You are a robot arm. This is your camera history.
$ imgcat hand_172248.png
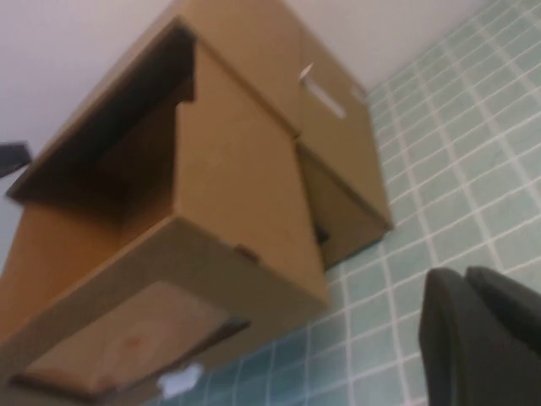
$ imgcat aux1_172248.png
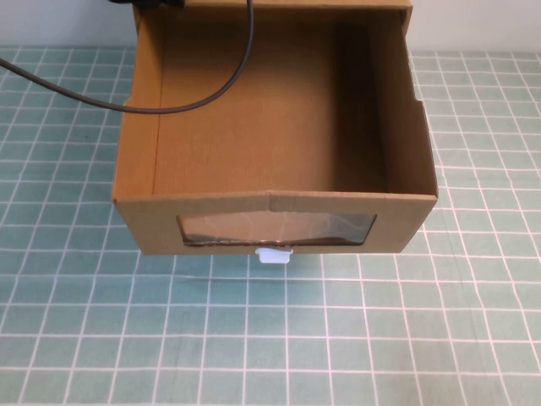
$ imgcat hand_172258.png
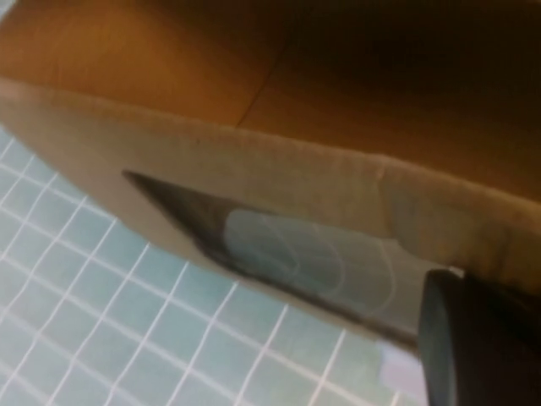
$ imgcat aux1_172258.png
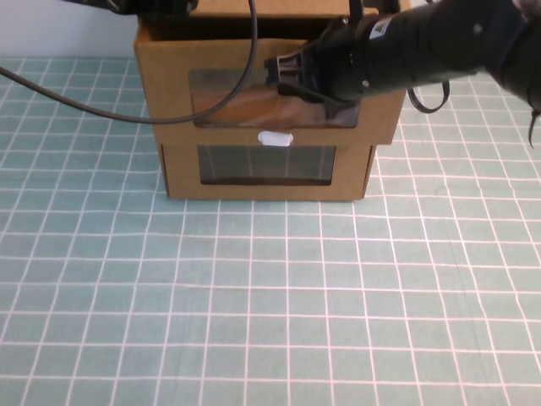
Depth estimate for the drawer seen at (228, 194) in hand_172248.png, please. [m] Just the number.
0.299
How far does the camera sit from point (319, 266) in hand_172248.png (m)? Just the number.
0.342
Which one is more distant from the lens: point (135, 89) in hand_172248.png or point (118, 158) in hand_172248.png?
point (118, 158) in hand_172248.png
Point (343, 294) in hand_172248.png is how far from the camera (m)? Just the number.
0.485
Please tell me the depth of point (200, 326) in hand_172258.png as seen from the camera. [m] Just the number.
0.410
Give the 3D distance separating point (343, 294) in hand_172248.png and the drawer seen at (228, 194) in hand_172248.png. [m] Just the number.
0.228
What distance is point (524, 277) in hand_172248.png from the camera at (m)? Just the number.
0.362
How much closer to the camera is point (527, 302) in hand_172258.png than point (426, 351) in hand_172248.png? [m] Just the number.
0.020
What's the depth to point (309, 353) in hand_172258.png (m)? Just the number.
0.374
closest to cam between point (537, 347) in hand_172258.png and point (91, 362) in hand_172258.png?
point (537, 347) in hand_172258.png
